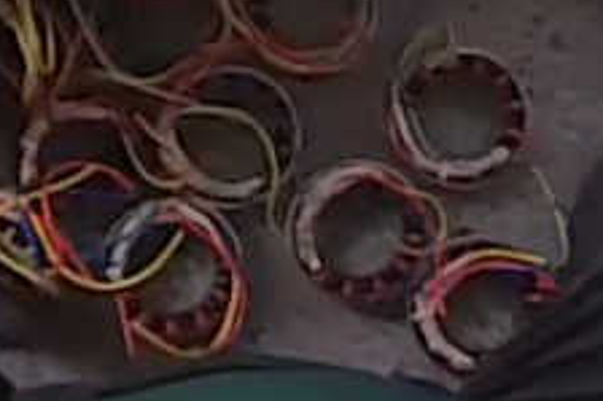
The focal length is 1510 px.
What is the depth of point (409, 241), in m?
0.942
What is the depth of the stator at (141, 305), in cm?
93.5
